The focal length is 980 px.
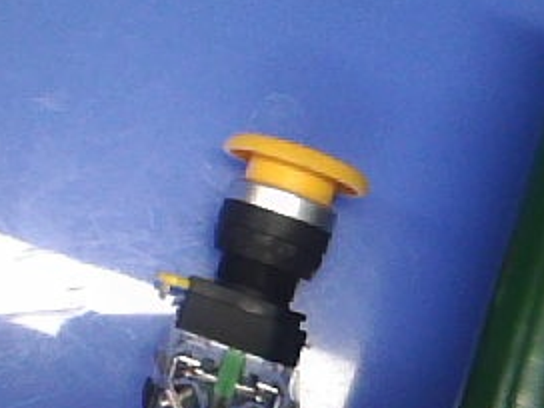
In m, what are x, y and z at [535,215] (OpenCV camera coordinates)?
(0.058, 0.003, 0.221)

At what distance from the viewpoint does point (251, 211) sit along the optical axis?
0.241 m

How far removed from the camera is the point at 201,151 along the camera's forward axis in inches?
10.71

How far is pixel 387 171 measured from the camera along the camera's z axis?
0.277 m

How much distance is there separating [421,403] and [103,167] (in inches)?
4.25

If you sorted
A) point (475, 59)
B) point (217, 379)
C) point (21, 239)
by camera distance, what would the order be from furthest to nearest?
point (475, 59), point (21, 239), point (217, 379)

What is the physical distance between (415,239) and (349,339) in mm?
34

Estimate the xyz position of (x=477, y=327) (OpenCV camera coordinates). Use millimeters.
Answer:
(56, 34, 273)

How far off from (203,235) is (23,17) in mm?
79

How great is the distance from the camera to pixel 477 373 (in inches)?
8.44

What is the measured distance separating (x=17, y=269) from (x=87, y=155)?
0.036 meters

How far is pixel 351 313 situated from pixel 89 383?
0.241ft

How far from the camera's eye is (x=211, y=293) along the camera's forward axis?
23.7 cm

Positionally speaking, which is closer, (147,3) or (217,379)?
(217,379)

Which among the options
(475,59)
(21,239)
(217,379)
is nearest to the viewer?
(217,379)

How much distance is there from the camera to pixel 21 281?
259 mm

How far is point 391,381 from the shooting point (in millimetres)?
267

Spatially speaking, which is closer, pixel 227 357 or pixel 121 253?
pixel 227 357

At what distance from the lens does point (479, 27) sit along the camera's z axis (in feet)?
0.943

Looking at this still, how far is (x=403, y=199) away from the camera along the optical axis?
0.276 m

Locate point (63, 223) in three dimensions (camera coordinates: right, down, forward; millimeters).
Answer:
(-57, 5, 263)

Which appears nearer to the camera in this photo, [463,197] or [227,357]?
[227,357]

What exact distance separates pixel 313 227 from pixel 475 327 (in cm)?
6.1
